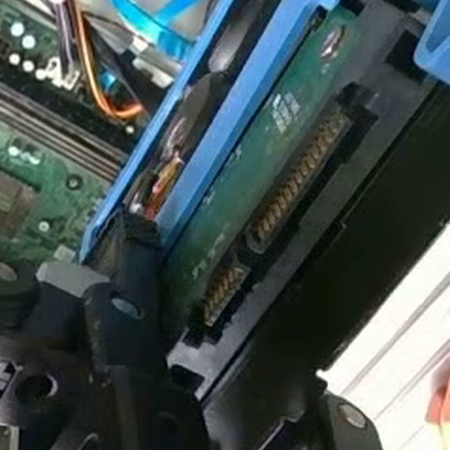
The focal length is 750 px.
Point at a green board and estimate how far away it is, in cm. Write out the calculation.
Pixel: (296, 100)
Opposite edges: (168, 304), (352, 15)
Size in pixels = sqrt((352 - 168)^2 + (304 - 15)^2) = 343 px
Physical size: about 5.7 cm
Depth = focal length * physical size / size in pixels = 750 * 5.7 / 343 = 12.5 cm
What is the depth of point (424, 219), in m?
0.115
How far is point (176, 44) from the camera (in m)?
0.297
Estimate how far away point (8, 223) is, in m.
0.521
